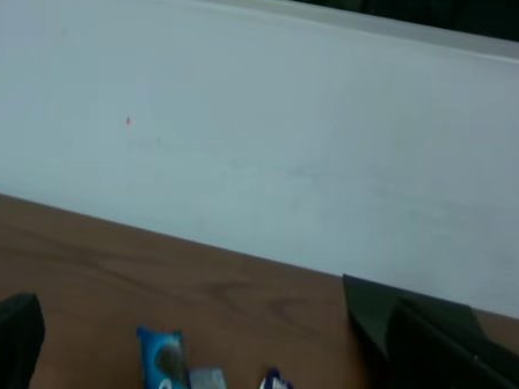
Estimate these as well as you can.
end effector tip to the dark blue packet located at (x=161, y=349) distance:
319 mm
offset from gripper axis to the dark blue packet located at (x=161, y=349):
left by 51 mm / down by 247 mm
